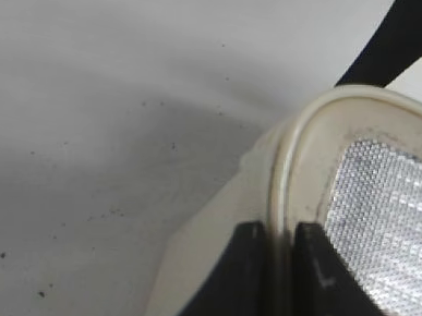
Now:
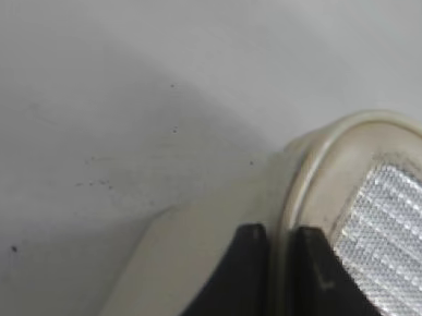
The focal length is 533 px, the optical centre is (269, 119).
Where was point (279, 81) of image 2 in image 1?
[255, 68]
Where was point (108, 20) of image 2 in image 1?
[72, 52]
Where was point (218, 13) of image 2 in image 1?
[178, 18]
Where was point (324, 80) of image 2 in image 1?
[300, 55]
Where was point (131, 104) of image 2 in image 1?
[114, 126]
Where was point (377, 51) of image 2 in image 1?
[348, 14]
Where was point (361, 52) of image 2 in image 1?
[331, 19]
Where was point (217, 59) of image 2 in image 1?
[188, 62]
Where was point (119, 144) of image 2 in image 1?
[112, 168]
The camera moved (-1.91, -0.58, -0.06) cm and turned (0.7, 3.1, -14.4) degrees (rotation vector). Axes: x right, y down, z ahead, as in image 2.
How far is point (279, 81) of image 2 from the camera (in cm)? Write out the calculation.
Same point in image 1: (255, 68)
Lens distortion: small
With the camera's turn undone = (255, 68) rotated by (-0.7, -3.1, 14.4) degrees = (239, 69)
Disparity in x = 239 − 279 = -40 px
Pixels from centre = 239 − 269 = -30 px
Depth = (focal length × move right − pixels from centre × move ahead) ÷ disparity = (533 × (-1.91) − (-30) × (-0.06)) ÷ (-40) = (-1018.03 − 1.8) ÷ (-40) = -1019.83 ÷ (-40) = 25.5 cm
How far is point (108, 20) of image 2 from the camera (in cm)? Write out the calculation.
Same point in image 1: (72, 52)
Lens distortion: small
With the camera's turn undone = (72, 52) rotated by (-0.7, -3.1, 14.4) degrees = (62, 6)
Disparity in x = 62 − 108 = -46 px
Pixels from centre = 62 − 269 = -207 px
Depth = (focal length × move right − pixels from centre × move ahead) ÷ disparity = (533 × (-1.91) − (-207) × (-0.06)) ÷ (-46) = (-1018.03 − 12.42) ÷ (-46) = -1030.45 ÷ (-46) = 22.4 cm
